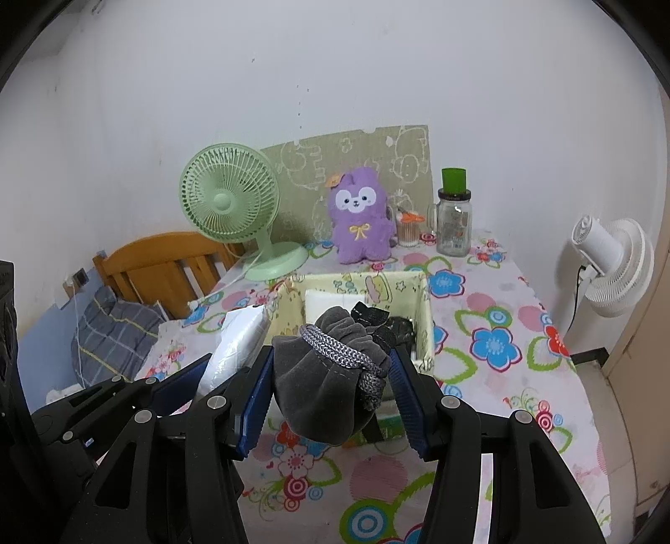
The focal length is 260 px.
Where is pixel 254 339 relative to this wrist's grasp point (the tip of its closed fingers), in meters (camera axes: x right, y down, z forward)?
(-0.046, -0.006, 0.012)

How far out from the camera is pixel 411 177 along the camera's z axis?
576 mm

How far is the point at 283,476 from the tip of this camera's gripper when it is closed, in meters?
0.204

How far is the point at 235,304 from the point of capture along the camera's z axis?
0.532 metres

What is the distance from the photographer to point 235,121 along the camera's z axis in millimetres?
552

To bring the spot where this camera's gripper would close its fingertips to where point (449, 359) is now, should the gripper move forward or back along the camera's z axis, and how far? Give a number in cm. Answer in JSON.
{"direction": "forward", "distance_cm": 18.6}

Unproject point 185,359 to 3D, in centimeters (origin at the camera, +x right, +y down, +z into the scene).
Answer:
(-27.0, 13.4, 40.3)

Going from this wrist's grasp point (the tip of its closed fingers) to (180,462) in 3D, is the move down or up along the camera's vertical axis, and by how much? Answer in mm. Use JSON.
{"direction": "down", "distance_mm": 23}

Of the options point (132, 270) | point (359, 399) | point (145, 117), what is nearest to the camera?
point (359, 399)

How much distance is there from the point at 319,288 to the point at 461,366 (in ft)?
0.742

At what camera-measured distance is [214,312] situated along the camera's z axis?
20.44 inches

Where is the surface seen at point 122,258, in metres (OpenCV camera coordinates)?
(-0.952, -0.126, 0.874)

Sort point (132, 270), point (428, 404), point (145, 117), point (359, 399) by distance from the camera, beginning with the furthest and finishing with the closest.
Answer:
point (132, 270) → point (145, 117) → point (359, 399) → point (428, 404)

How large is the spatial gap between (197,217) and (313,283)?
318 millimetres

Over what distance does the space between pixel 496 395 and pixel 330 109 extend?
2.133 ft

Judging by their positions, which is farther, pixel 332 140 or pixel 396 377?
pixel 332 140

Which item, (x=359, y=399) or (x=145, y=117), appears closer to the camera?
(x=359, y=399)

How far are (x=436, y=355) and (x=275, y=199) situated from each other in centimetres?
40.1

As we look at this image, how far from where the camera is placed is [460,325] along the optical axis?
1.179ft

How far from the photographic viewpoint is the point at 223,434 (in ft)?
0.213

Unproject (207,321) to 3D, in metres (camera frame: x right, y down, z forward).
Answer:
(-0.265, 0.073, 0.496)

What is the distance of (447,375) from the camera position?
0.294m

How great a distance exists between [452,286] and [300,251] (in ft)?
1.227

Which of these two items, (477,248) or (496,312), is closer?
(496,312)

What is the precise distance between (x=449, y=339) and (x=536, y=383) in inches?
5.88

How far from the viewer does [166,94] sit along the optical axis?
0.500 m

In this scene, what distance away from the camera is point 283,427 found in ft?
0.912
